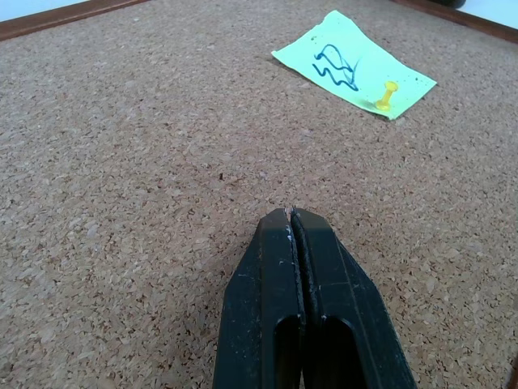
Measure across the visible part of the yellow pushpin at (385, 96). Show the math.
Real size: about 1.4 cm
Edge pixels: (381, 109), (392, 81)
Apparent size = sqrt((392 - 381)^2 + (109 - 81)^2) = 30 px
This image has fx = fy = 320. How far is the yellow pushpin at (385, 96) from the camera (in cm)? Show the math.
Depth = focal length * real size / apparent size = 320 * 1.4 / 30 = 14.9 cm
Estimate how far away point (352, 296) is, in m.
0.063
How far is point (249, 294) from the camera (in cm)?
6.6
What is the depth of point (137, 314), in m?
0.091
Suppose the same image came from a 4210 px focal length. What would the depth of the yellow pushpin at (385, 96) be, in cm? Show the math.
Depth = focal length * real size / apparent size = 4210 * 1.4 / 30 = 196.5 cm
